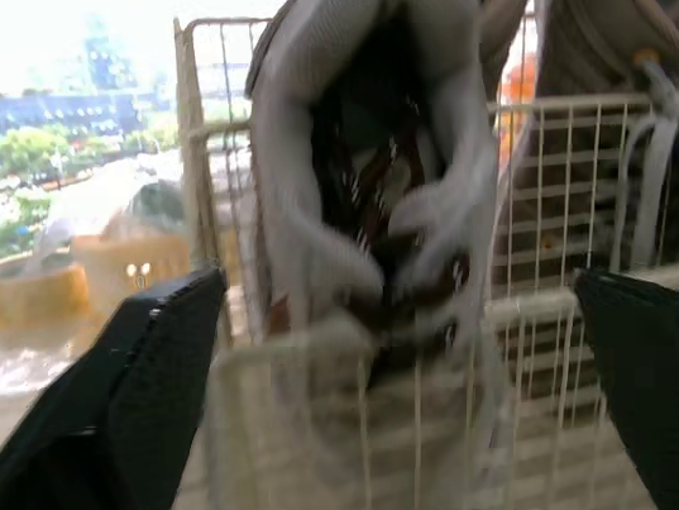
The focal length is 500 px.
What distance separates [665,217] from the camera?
18.2 centimetres

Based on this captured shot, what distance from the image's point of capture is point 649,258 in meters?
0.184

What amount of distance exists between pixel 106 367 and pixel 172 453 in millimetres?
18

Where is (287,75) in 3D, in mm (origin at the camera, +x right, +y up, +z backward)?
(-11, 40, -110)

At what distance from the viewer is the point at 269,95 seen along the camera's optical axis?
11.2 centimetres

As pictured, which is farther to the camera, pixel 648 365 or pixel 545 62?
pixel 545 62

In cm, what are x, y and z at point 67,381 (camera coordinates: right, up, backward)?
(-3.5, -1.6, -6.4)

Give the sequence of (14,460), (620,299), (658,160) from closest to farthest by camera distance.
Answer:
(14,460), (620,299), (658,160)

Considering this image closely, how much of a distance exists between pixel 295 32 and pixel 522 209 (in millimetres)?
127

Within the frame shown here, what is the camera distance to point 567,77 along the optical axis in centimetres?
19.0

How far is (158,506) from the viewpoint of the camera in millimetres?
70

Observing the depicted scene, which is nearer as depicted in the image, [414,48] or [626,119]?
[414,48]

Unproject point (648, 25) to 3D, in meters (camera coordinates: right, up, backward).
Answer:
(0.108, 0.080, -0.168)

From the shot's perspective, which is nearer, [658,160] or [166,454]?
[166,454]

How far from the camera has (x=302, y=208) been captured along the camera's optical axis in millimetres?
109

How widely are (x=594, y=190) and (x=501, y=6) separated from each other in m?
0.079

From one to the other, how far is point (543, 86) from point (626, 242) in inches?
2.82

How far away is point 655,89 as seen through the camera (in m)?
0.176

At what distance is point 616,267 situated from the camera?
0.195m

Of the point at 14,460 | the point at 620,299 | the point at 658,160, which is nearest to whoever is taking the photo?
the point at 14,460

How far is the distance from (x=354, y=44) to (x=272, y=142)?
2.8 cm

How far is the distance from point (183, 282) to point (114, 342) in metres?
0.022

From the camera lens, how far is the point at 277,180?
0.364 ft
